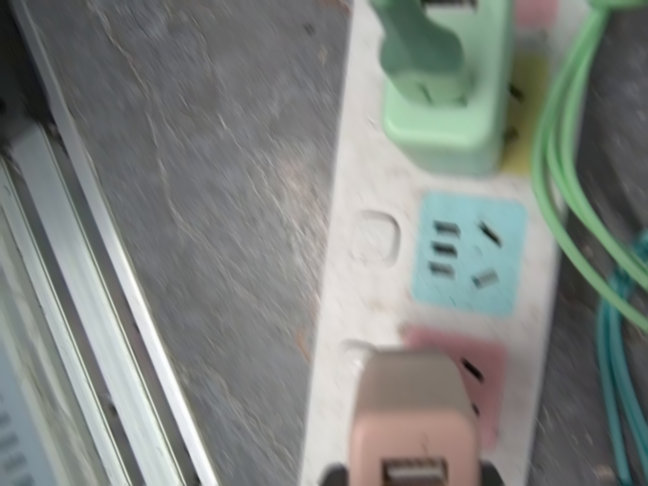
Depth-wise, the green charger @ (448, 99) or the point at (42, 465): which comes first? The green charger @ (448, 99) is nearer the lens.
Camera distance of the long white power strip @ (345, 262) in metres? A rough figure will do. Roughly 0.15 m from the viewpoint.
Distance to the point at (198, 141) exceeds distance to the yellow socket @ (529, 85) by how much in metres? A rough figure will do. Approximately 0.09 m.
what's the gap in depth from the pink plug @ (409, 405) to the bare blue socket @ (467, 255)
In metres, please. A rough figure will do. It's 0.05 m deeper.
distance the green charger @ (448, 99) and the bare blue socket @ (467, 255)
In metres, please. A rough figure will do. Around 0.06 m, point to point.
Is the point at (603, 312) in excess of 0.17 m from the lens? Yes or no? no
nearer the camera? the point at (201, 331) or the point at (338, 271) The point at (338, 271) is nearer.
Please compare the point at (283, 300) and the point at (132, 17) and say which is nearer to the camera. The point at (283, 300), I think.
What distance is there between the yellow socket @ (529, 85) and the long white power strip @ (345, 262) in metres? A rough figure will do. The distance is about 0.08 m.
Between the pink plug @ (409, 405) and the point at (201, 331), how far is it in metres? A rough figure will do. That's roughly 0.15 m.
